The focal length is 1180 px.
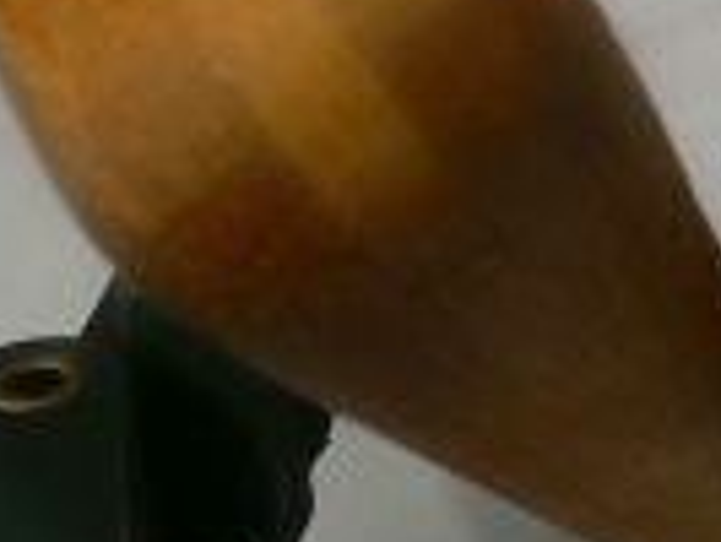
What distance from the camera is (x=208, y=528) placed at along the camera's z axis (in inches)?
3.06

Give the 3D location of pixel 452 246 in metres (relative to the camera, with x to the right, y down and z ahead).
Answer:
(0.004, -0.001, 0.049)

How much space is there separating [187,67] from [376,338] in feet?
0.05

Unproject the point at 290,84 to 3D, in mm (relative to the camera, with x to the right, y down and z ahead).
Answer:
(-3, -7, 44)

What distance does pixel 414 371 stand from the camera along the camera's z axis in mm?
55

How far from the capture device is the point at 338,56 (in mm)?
44

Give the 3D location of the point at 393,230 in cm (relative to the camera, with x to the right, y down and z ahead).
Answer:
(0.1, -0.2, 4.7)

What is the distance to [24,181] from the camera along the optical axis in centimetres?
18.5

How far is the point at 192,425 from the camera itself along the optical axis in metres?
0.08

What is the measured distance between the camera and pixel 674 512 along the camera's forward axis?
0.09m

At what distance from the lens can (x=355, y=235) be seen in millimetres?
47

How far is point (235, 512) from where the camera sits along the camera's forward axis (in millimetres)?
77

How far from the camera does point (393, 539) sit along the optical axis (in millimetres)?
150
